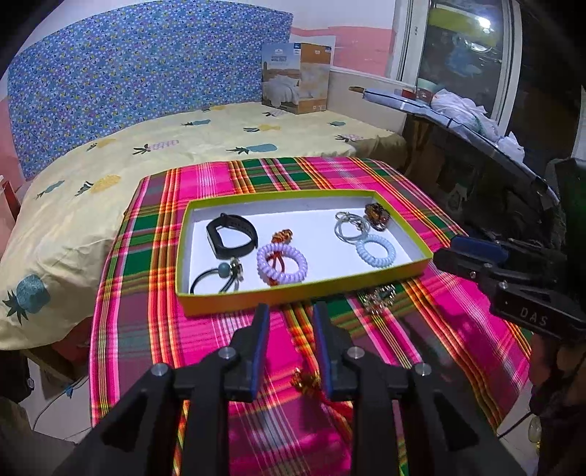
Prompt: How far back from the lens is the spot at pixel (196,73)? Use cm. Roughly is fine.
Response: 97 cm

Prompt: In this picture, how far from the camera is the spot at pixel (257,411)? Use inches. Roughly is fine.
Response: 5 in

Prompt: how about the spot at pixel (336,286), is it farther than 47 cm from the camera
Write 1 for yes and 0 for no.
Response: 0

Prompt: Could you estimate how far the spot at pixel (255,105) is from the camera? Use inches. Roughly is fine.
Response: 52 in

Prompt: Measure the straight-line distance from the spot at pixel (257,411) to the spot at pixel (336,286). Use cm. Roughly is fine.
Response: 13 cm

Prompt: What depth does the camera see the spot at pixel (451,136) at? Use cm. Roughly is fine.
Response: 85 cm

